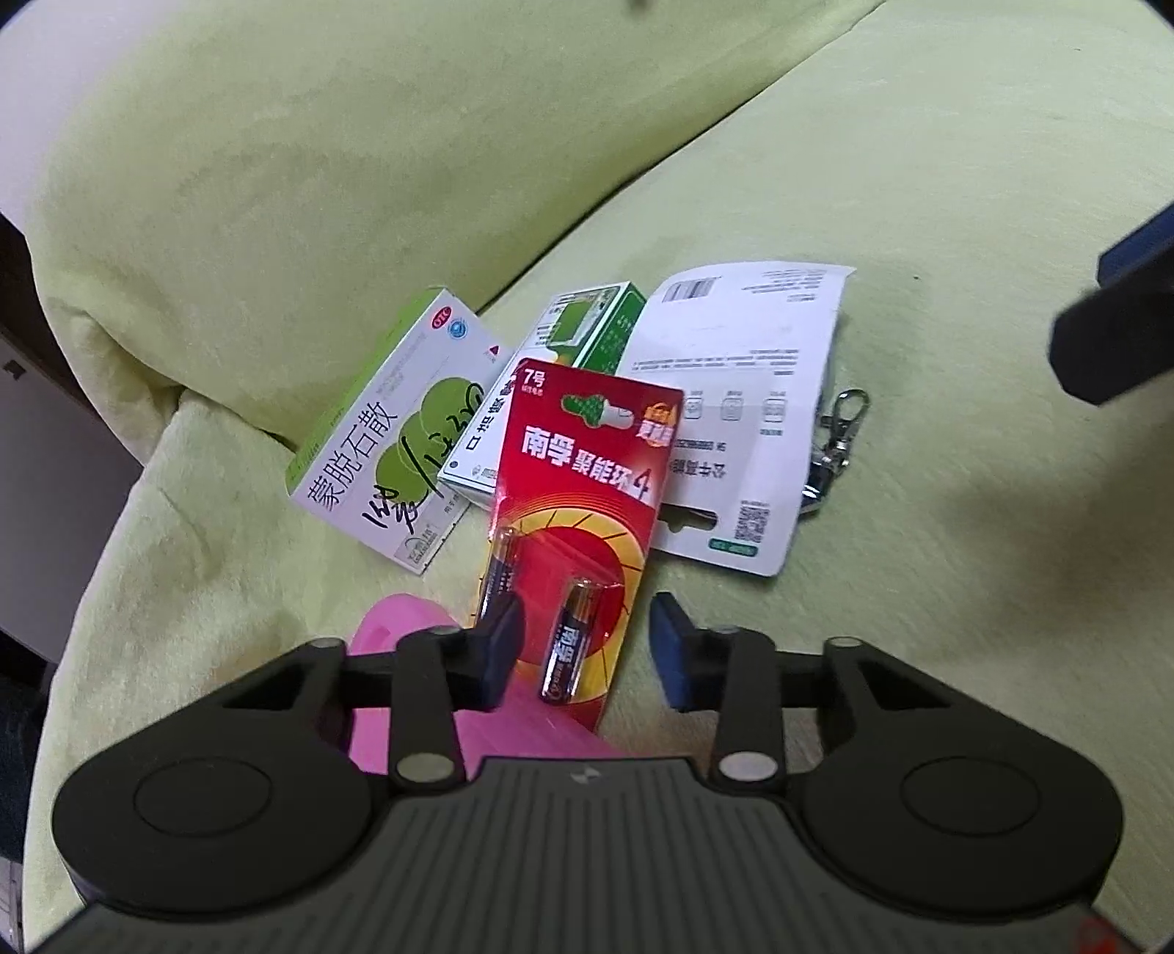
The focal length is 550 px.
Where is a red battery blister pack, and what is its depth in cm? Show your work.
Position in the image: (588, 442)
Edges: (534, 689), (601, 374)
Size in the image = √((601 - 534)² + (689 - 374)²) = 322 px
Actual size ≈ 10.1 cm
Depth = focal length · actual size / size in the image = 550 · 10.1 / 322 = 17.3 cm
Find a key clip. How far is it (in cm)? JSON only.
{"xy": [829, 459], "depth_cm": 15.3}
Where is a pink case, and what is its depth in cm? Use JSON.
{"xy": [527, 726], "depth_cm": 15.3}
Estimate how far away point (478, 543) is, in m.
0.24
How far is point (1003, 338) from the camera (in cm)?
13.2
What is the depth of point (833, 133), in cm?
25.3
